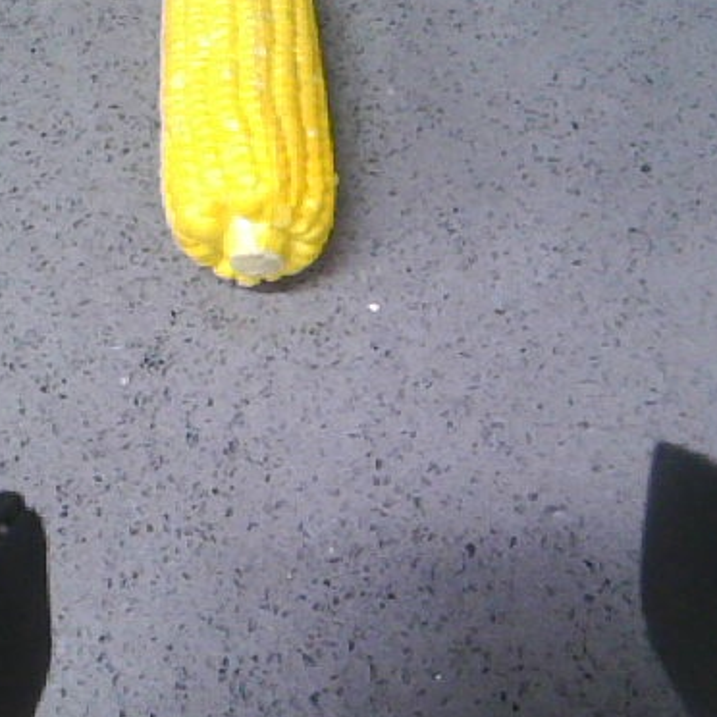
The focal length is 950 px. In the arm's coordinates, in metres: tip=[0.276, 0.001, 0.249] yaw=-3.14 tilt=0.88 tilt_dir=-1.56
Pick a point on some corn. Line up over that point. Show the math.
Corn: pixel (247, 166)
Going straight down, the gripper lands at: (365, 700)
Error right in the picture: about -0.028 m
Error up in the picture: about 0.126 m
Picture right, in the arm's axes = (cos(yaw), sin(yaw)) = (cos(-3.14), sin(-3.14)) = (-1.000, -0.002)
Picture up, in the arm's axes = (-sin(yaw), cos(yaw)) = (0.002, -1.000)
Move = error right * picture right + error up * picture up = -0.028 * (-1.000, -0.002) + 0.126 * (0.002, -1.000) = (0.028, -0.126) m
Target = tip + move = (0.276, 0.001) + (0.028, -0.126) = (0.304, -0.125) m
Length of the move = sqrt(0.028^2 + (-0.126)^2) = 0.129 m
Lined up already (within 0.02 m)? 0.129 >= 0.02, so no
